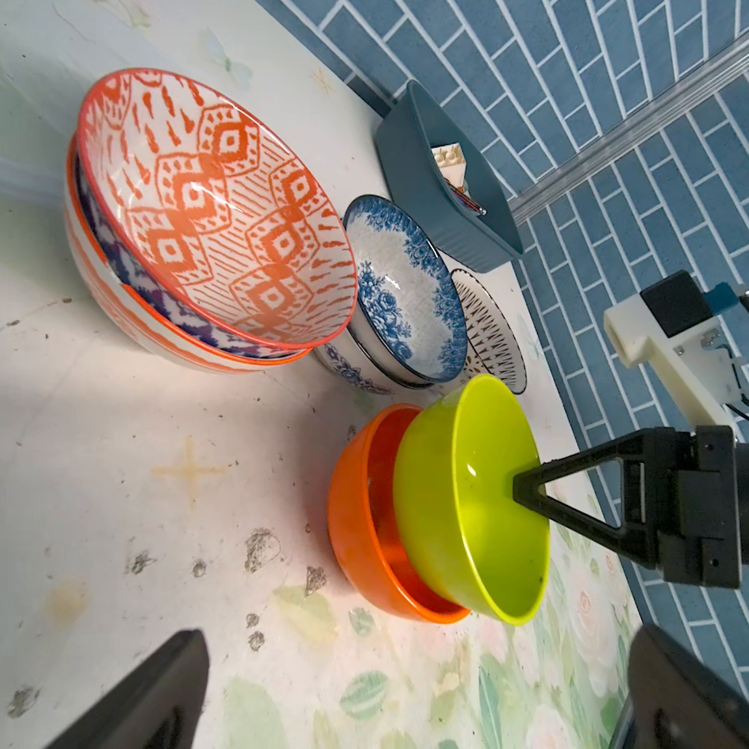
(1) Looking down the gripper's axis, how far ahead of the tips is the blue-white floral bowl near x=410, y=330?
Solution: 9.0 inches.
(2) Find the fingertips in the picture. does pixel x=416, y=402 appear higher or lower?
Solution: Higher.
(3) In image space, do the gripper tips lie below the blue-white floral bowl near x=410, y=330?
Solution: Yes.
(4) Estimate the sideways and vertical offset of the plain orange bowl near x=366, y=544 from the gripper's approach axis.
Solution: 0.9 inches to the left / 2.4 inches down.
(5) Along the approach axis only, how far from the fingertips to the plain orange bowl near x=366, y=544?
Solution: 3.3 inches.
